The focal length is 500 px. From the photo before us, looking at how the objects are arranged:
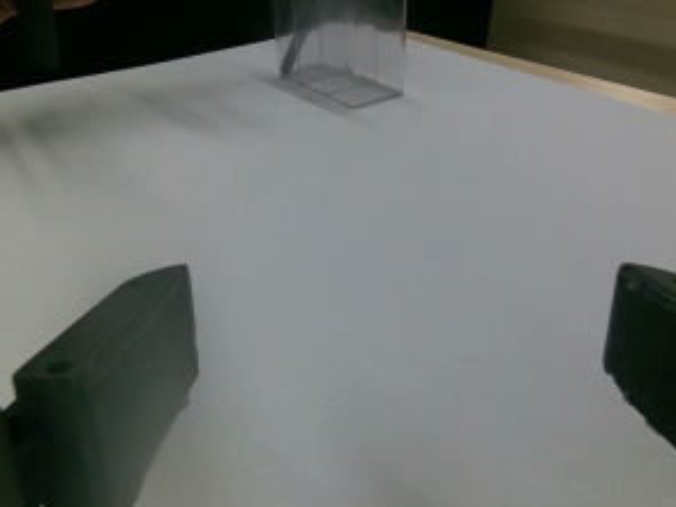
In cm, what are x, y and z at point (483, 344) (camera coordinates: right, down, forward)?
(5.9, 3.7, 20.2)

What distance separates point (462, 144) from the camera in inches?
13.85

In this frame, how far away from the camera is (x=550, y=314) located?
0.213 metres

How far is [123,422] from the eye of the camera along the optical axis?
7.0 cm

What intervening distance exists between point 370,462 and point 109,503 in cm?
11.3

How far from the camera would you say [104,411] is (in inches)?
2.56

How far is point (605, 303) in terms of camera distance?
0.215 meters

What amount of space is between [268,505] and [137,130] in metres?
0.339

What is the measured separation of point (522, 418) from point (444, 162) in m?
0.199

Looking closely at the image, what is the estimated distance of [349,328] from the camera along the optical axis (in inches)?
8.48

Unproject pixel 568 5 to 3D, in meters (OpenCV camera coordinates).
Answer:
(0.670, -0.720, 1.426)

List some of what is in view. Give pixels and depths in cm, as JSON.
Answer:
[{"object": "organizer", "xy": [340, 42], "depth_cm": 39.2}]

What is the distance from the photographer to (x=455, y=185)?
30.7cm

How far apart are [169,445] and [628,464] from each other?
15.4 cm

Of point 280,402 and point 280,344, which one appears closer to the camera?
point 280,402

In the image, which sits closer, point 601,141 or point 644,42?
point 601,141

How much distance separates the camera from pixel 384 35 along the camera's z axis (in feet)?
1.318

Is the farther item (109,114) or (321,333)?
(109,114)
